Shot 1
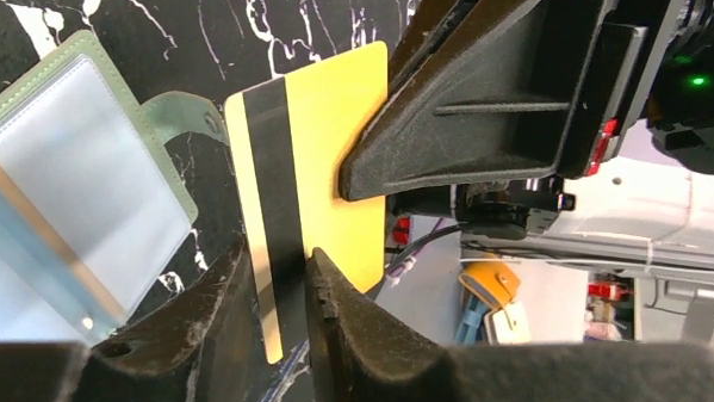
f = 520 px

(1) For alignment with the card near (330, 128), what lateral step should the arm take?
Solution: Right: 0.6 inches.
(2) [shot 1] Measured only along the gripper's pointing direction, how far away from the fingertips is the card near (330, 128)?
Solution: Approximately 0.8 inches.
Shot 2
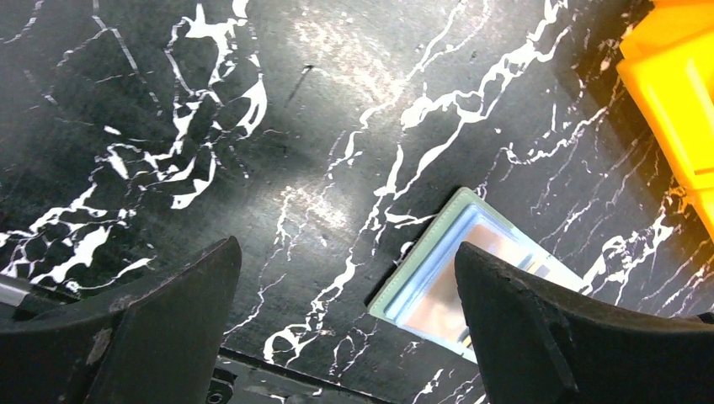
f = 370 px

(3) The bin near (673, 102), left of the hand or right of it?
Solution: Right.
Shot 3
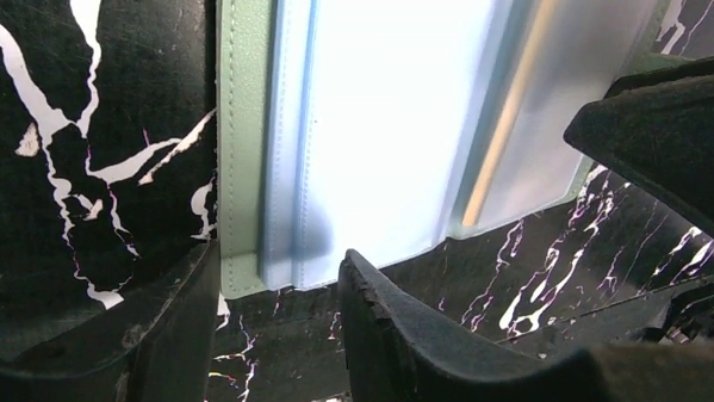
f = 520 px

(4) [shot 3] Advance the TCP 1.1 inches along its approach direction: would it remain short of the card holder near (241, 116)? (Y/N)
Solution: N.
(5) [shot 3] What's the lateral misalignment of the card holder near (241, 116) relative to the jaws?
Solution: Left: 0.3 inches.
